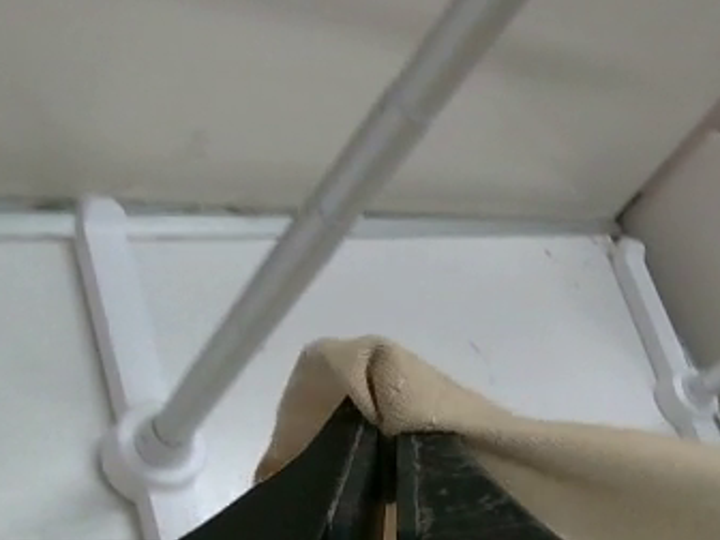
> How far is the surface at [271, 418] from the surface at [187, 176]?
7.6 in
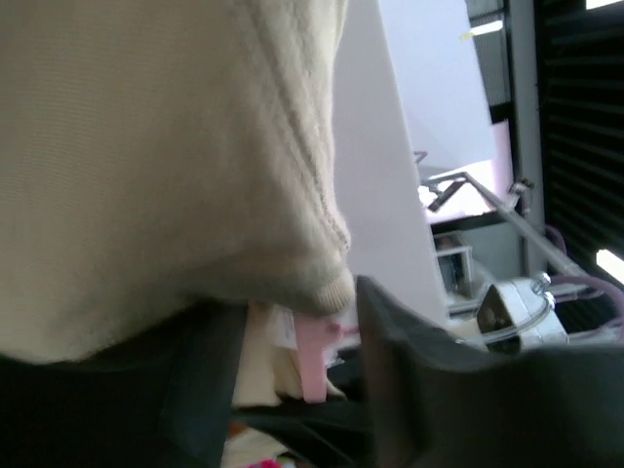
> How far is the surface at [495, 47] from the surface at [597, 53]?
32.1 in
